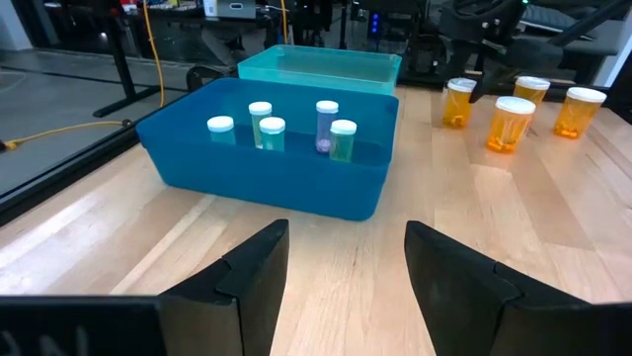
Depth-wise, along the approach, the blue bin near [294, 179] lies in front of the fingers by 18.5 cm.
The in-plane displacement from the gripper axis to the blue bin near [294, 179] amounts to 3.3 cm to the left and 4.5 cm down.
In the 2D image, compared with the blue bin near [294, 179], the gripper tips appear lower.
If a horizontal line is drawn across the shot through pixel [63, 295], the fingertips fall above it.
